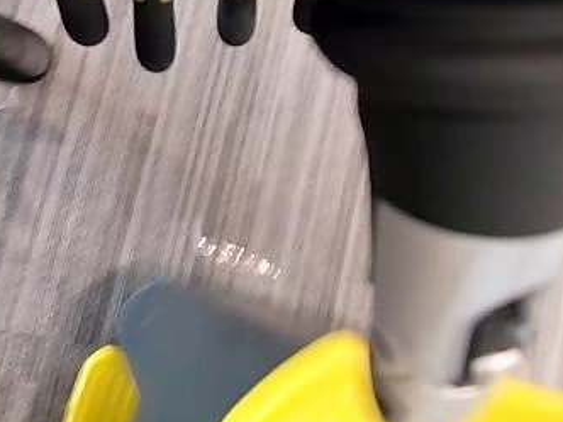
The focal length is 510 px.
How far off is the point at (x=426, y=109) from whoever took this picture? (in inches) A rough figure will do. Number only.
3
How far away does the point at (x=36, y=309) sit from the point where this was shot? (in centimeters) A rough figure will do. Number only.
52
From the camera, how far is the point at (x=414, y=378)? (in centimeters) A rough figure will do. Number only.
12
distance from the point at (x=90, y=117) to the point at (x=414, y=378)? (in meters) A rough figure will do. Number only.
0.50
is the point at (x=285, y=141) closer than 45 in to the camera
Yes
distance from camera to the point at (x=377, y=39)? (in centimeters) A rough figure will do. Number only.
7
